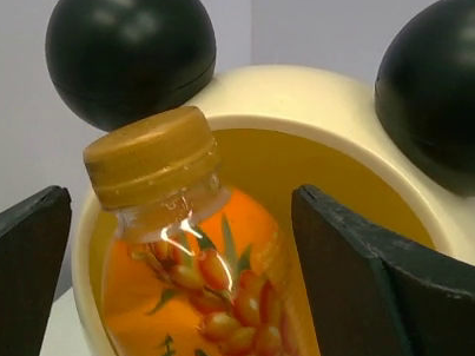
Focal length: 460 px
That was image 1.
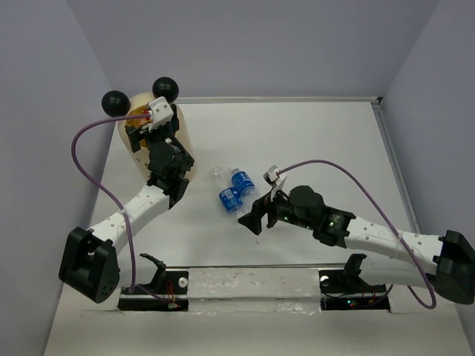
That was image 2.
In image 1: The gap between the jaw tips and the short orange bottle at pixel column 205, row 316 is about 42 mm.
